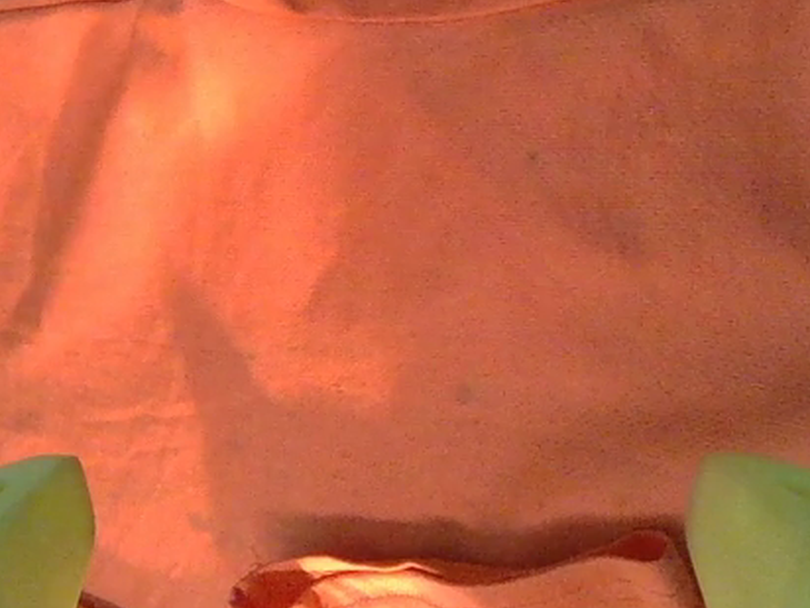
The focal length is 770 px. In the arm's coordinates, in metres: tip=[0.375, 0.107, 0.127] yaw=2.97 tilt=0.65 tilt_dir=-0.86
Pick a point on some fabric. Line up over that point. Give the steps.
Fabric: at (516, 180)
Where the gripper would land: (620, 321)
Offset right in the image: about -0.026 m
Offset up in the image: about 0.035 m
Image right, in the arm's axes = (cos(yaw), sin(yaw)) = (cos(2.97), sin(2.97)) = (-0.985, 0.171)
Image up, in the arm's axes = (-sin(yaw), cos(yaw)) = (-0.171, -0.985)
Move = offset right * image right + offset up * image up = -0.026 * (-0.985, 0.171) + 0.035 * (-0.171, -0.985) = (0.020, -0.039) m
Goal = tip + move = (0.375, 0.107) + (0.020, -0.039) = (0.395, 0.068) m
Distance to move = sqrt(0.020^2 + (-0.039)^2) = 0.044 m
Already lined up (within 0.02 m)? 0.044 >= 0.02, so no
